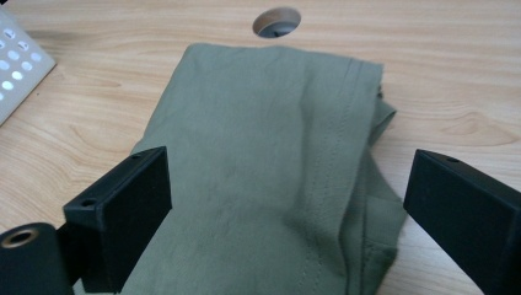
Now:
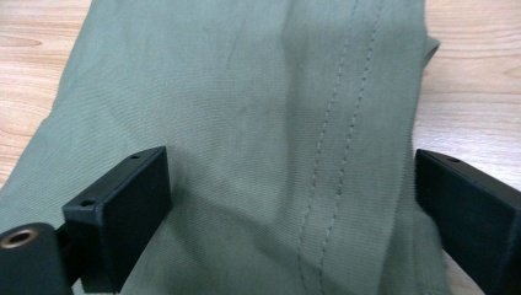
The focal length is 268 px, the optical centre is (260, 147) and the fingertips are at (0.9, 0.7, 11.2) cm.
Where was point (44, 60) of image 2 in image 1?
[124, 98]
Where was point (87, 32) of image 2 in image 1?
[174, 87]
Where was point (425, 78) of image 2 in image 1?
[391, 130]
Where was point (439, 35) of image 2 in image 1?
[402, 102]
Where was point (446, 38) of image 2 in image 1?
[407, 105]
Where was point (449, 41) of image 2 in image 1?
[408, 106]
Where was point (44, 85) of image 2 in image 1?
[124, 116]
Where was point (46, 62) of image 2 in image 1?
[125, 99]
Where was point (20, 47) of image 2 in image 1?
[103, 86]
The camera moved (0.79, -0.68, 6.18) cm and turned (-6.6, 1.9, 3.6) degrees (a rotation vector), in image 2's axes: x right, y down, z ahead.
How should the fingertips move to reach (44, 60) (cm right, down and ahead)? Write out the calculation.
In image 1: (124, 98)
Lens distortion: small
Corrected for the turn = (124, 98) rotated by (6.6, -1.9, -3.6) degrees = (105, 74)
Parallax in x = 105 - 44 = 61 px
Pixels from centre = 105 - 260 = -155 px
Depth = (focal length * move right - pixels from centre * move ahead) / parallax = (268 * 0.79 - (-155) * 6.18) / 61 = (211.72 - (-957.9)) / 61 = 1169.62 / 61 = 19.2 cm
Right of the camera = (x - centre x) * depth / focal length = (44 - 260) * 19.2 / 268 = -15.5 cm
Down from the camera = (y - centre y) * depth / focal length = (60 - 147) * 19.2 / 268 = -6.2 cm
From the fingertips = (right, down, depth) - fingertips = (-15.5, -6.2, 19.2) - (0.9, 0.7, 11.2) = (-16.4, -6.9, 8.0) cm
Would closing now pinch that exact spot? no
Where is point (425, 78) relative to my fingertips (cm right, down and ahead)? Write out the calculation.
In image 1: (391, 130)
Lens distortion: small
Corrected for the turn = (391, 130) rotated by (6.6, -1.9, -3.6) degrees = (380, 91)
Parallax in x = 380 - 425 = -45 px
Pixels from centre = 380 - 260 = 120 px
Depth = (focal length * move right - pixels from centre * move ahead) / parallax = (268 * 0.79 - 120 * 6.18) / (-45) = (211.72 - 741.6) / (-45) = -529.88 / (-45) = 11.8 cm
Right of the camera = (x - centre x) * depth / focal length = (425 - 260) * 11.8 / 268 = 7.3 cm
Down from the camera = (y - centre y) * depth / focal length = (78 - 147) * 11.8 / 268 = -3.0 cm
From the fingertips = (right, down, depth) - fingertips = (7.3, -3.0, 11.8) - (0.9, 0.7, 11.2) = (6.4, -3.7, 0.6) cm
Would closing now pinch that exact spot? no
